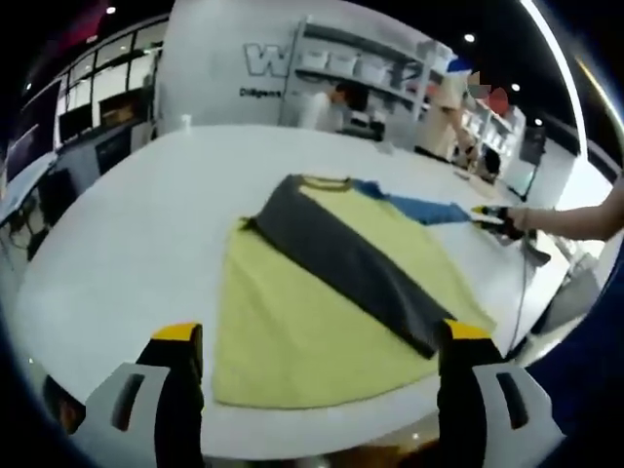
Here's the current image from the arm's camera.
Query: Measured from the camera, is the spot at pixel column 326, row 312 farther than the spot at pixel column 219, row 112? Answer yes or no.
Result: No
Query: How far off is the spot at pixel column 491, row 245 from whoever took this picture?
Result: 42.9 cm
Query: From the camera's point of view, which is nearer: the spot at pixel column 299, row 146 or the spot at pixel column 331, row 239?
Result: The spot at pixel column 331, row 239
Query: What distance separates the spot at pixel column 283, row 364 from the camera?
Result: 16.1 cm
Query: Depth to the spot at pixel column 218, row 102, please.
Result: 201.7 cm
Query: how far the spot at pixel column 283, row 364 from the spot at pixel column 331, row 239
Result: 19.2 cm
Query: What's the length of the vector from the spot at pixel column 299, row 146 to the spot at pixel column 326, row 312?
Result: 64.8 cm
